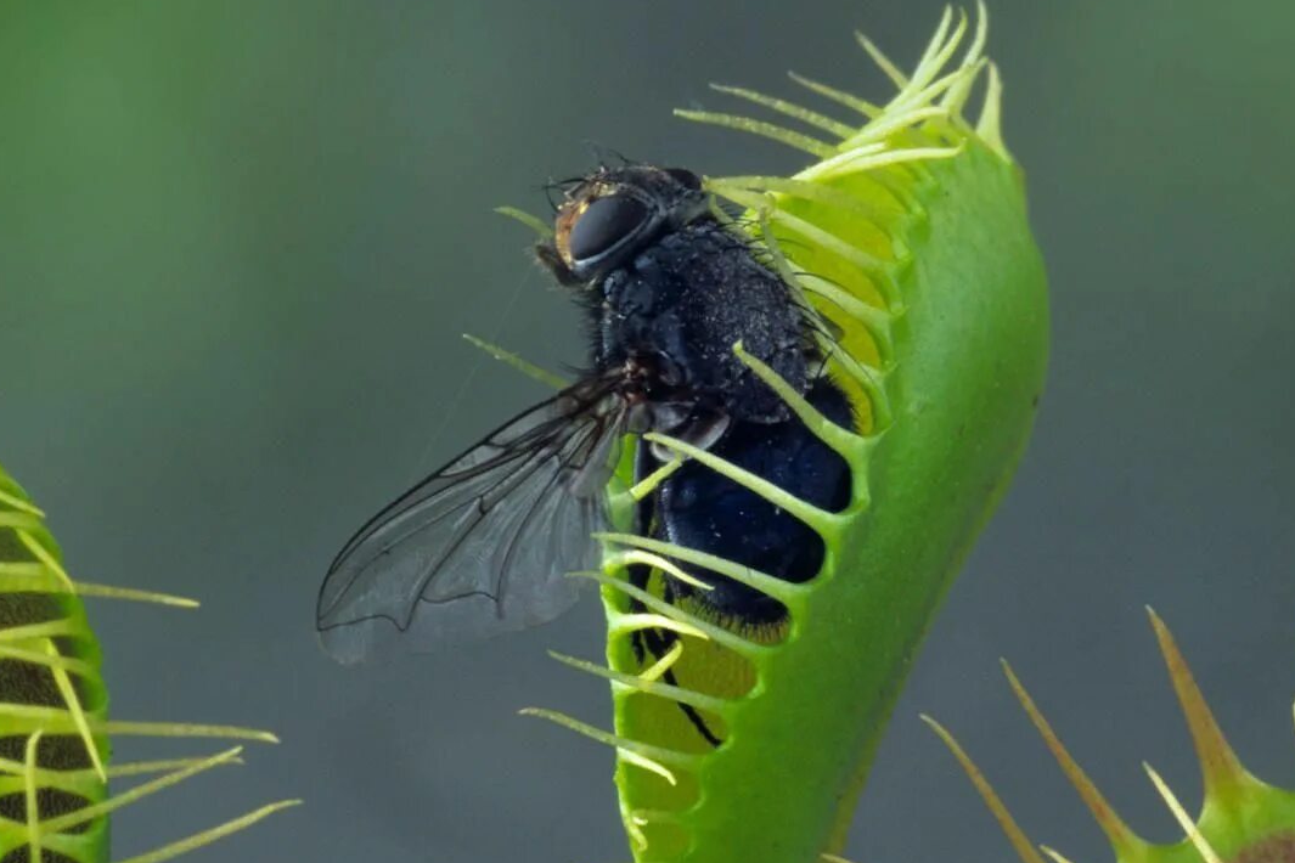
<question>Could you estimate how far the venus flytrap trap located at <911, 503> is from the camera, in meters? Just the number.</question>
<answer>0.072</answer>
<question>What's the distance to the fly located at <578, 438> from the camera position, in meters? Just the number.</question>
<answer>0.086</answer>
